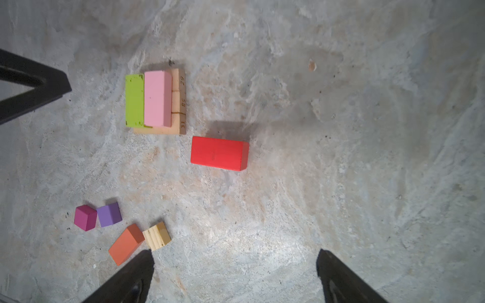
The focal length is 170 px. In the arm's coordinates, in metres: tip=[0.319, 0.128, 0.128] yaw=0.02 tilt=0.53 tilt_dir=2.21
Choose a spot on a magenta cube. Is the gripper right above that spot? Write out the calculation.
Magenta cube: pixel (85, 216)
Spot straight below the gripper: (264, 202)
Gap right in the picture ≈ -0.291 m
Gap up in the picture ≈ -0.040 m
Picture right, in the arm's axes = (cos(yaw), sin(yaw)) = (cos(0.02), sin(0.02)) = (1.000, 0.020)
Picture up, in the arm's axes = (-sin(yaw), cos(yaw)) = (-0.020, 1.000)
Move = gap right · picture right + gap up · picture up = -0.291 · (1.000, 0.020) + (-0.040) · (-0.020, 1.000) = (-0.290, -0.046) m
Goal = tip + move = (0.319, 0.128) + (-0.290, -0.046) = (0.029, 0.082) m
Length of the move = √((-0.290)² + (-0.046)²) = 0.294 m
Lined up (within 0.02 m)? 0.294 ≥ 0.02, so no
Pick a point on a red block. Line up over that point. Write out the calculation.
Red block: pixel (216, 153)
Spot straight below the gripper: (264, 202)
Gap right in the picture ≈ -0.047 m
Gap up in the picture ≈ 0.055 m
Picture right, in the arm's axes = (cos(yaw), sin(yaw)) = (cos(0.02), sin(0.02)) = (1.000, 0.020)
Picture up, in the arm's axes = (-sin(yaw), cos(yaw)) = (-0.020, 1.000)
Move = gap right · picture right + gap up · picture up = -0.047 · (1.000, 0.020) + 0.055 · (-0.020, 1.000) = (-0.048, 0.054) m
Goal = tip + move = (0.319, 0.128) + (-0.048, 0.054) = (0.271, 0.182) m
Length of the move = √((-0.048)² + 0.054²) = 0.072 m
Lined up to begin with (within 0.02 m)? 0.072 ≥ 0.02, so no
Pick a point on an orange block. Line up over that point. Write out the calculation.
Orange block: pixel (130, 240)
Spot straight below the gripper: (264, 202)
Gap right in the picture ≈ -0.195 m
Gap up in the picture ≈ -0.065 m
Picture right, in the arm's axes = (cos(yaw), sin(yaw)) = (cos(0.02), sin(0.02)) = (1.000, 0.020)
Picture up, in the arm's axes = (-sin(yaw), cos(yaw)) = (-0.020, 1.000)
Move = gap right · picture right + gap up · picture up = -0.195 · (1.000, 0.020) + (-0.065) · (-0.020, 1.000) = (-0.194, -0.069) m
Goal = tip + move = (0.319, 0.128) + (-0.194, -0.069) = (0.125, 0.059) m
Length of the move = √((-0.194)² + (-0.069)²) = 0.206 m
Lined up to begin with (within 0.02 m)? 0.206 ≥ 0.02, so no
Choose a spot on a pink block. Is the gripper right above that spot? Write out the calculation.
Pink block: pixel (157, 79)
Spot straight below the gripper: (264, 202)
Gap right in the picture ≈ -0.121 m
Gap up in the picture ≈ 0.137 m
Picture right, in the arm's axes = (cos(yaw), sin(yaw)) = (cos(0.02), sin(0.02)) = (1.000, 0.020)
Picture up, in the arm's axes = (-sin(yaw), cos(yaw)) = (-0.020, 1.000)
Move = gap right · picture right + gap up · picture up = -0.121 · (1.000, 0.020) + 0.137 · (-0.020, 1.000) = (-0.124, 0.135) m
Goal = tip + move = (0.319, 0.128) + (-0.124, 0.135) = (0.195, 0.263) m
Length of the move = √((-0.124)² + 0.135²) = 0.183 m
Lined up (within 0.02 m)? 0.183 ≥ 0.02, so no
